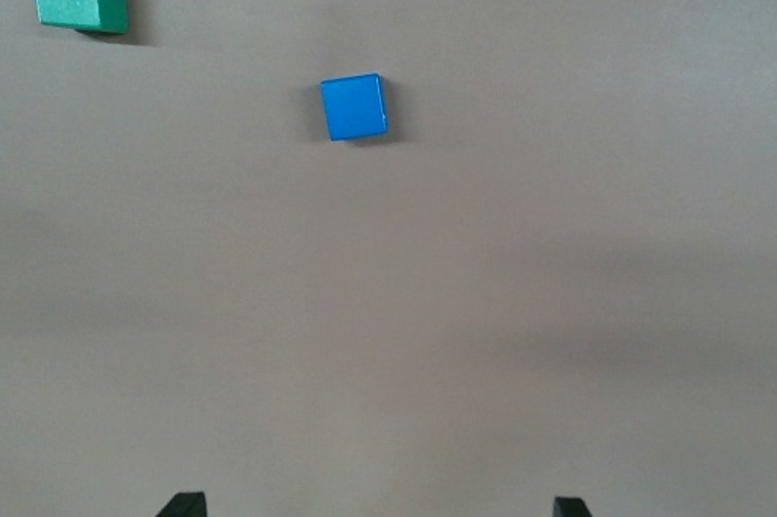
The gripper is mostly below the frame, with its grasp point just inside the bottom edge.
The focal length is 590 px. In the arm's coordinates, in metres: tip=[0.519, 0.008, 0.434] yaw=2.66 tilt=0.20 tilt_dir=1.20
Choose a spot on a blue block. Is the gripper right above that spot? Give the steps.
Blue block: at (355, 115)
Where the gripper would land: (399, 220)
Gap right in the picture: about -0.035 m
Gap up in the picture: about 0.100 m
Picture right, in the arm's axes = (cos(yaw), sin(yaw)) = (cos(2.66), sin(2.66)) = (-0.886, 0.463)
Picture up, in the arm's axes = (-sin(yaw), cos(yaw)) = (-0.463, -0.886)
Move = gap right * picture right + gap up * picture up = -0.035 * (-0.886, 0.463) + 0.100 * (-0.463, -0.886) = (-0.015, -0.105) m
Goal = tip + move = (0.519, 0.008) + (-0.015, -0.105) = (0.504, -0.097) m
Length of the move = sqrt((-0.015)^2 + (-0.105)^2) = 0.106 m
Lined up (within 0.02 m)? 0.106 >= 0.02, so no
